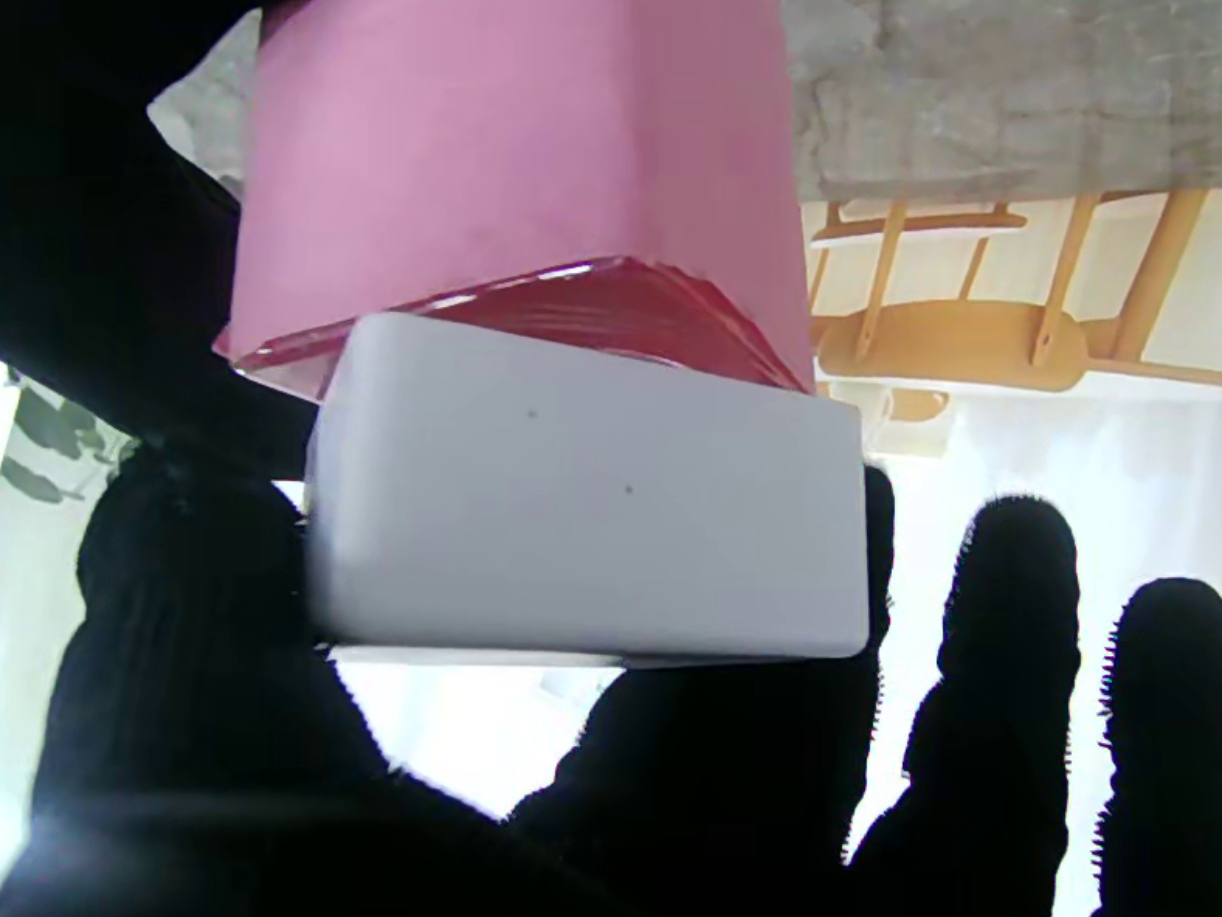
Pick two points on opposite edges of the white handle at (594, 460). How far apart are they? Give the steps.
Real span ≈ 2.9 cm
Edge pixels: (580, 652), (603, 352)
Apparent span = sqrt((603 - 580)^2 + (652 - 352)^2) = 301 px
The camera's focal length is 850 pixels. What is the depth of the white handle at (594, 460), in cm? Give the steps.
Distance from the camera = focal length * real span / apparent span = 850 * 2.9 / 301 = 8.2 cm
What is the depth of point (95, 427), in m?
0.948
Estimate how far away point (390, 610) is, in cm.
7.2
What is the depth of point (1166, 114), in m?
0.386
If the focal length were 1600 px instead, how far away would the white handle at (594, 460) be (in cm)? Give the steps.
Distance from the camera = focal length * real span / apparent span = 1600 * 2.9 / 301 = 15.4 cm
